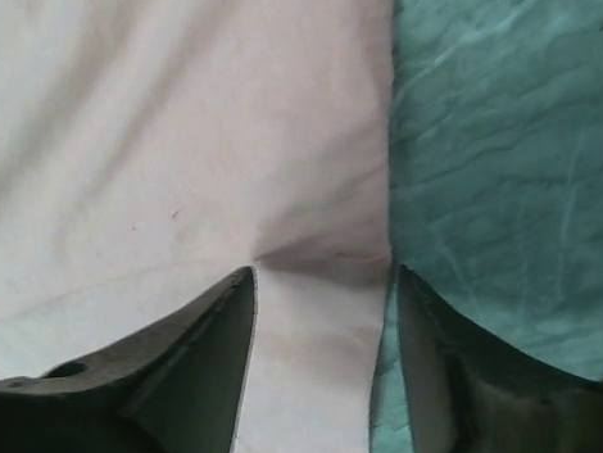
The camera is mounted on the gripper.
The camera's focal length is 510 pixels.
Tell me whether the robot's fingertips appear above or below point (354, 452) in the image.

Above.

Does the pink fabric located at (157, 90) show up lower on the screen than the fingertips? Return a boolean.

False.

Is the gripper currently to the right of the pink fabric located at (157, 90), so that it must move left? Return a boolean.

True

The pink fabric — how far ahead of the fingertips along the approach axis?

41 mm.

